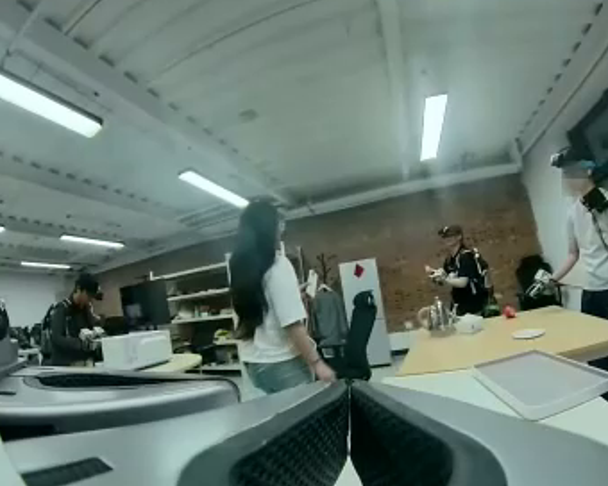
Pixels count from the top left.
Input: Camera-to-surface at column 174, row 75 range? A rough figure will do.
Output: 1.9m.
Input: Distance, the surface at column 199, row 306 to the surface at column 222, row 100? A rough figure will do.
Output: 3.5m.
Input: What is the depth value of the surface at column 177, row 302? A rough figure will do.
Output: 5.0m.
